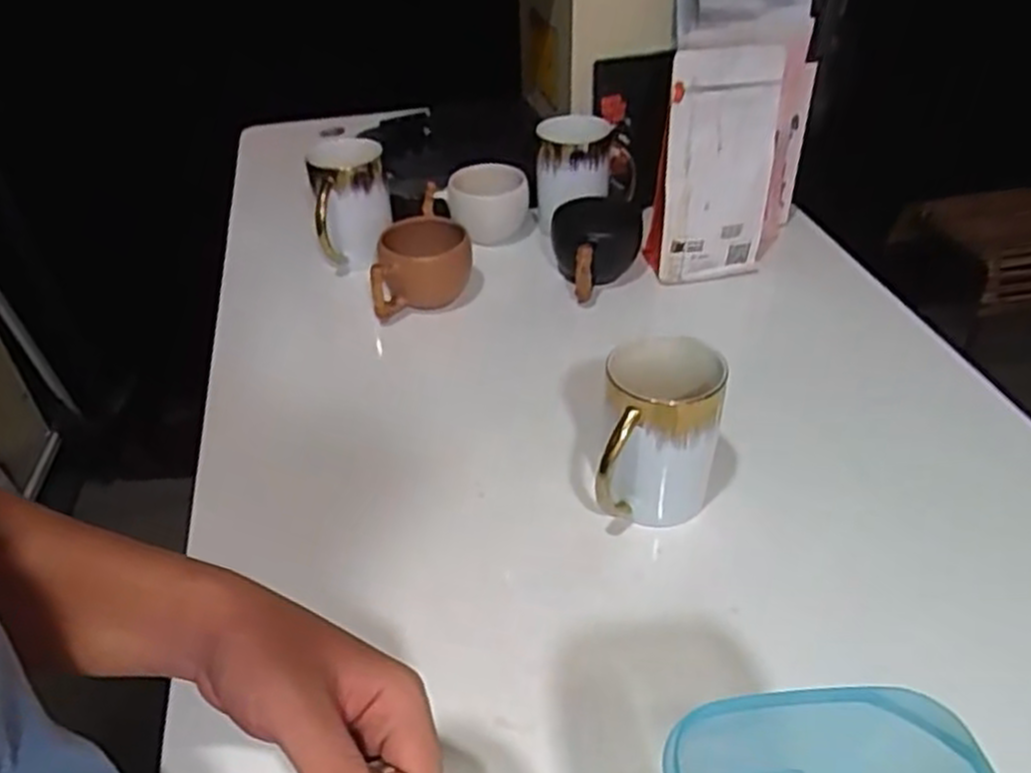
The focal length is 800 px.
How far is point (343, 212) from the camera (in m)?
0.74
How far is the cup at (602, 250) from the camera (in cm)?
74.4
